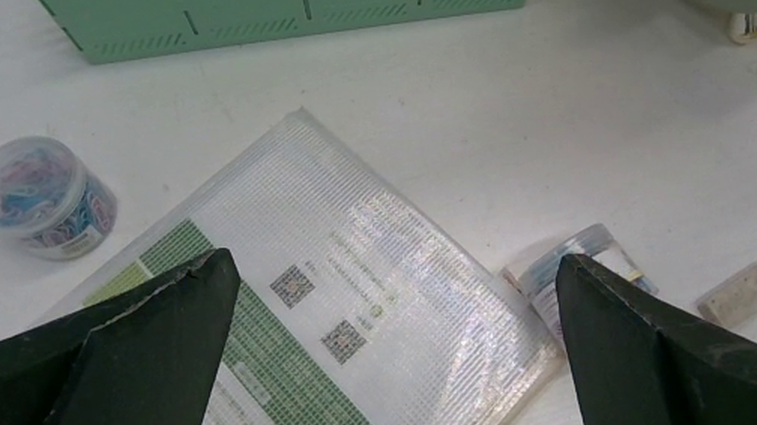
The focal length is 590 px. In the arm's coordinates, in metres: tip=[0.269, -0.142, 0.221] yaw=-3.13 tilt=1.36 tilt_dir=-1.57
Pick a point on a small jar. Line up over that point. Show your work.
Small jar: pixel (33, 192)
Where the gripper would land: (393, 393)
Gap right in the picture ≈ -0.205 m
Gap up in the picture ≈ 0.097 m
Picture right, in the arm's axes = (cos(yaw), sin(yaw)) = (cos(-3.13), sin(-3.13)) = (-1.000, -0.012)
Picture up, in the arm's axes = (-sin(yaw), cos(yaw)) = (0.012, -1.000)
Move = gap right * picture right + gap up * picture up = -0.205 * (-1.000, -0.012) + 0.097 * (0.012, -1.000) = (0.206, -0.095) m
New position = tip + move = (0.269, -0.142) + (0.206, -0.095) = (0.475, -0.237) m
Length of the move = sqrt(0.206^2 + (-0.095)^2) = 0.227 m
Lined up before the move (within 0.02 m)? 0.227 >= 0.02, so no
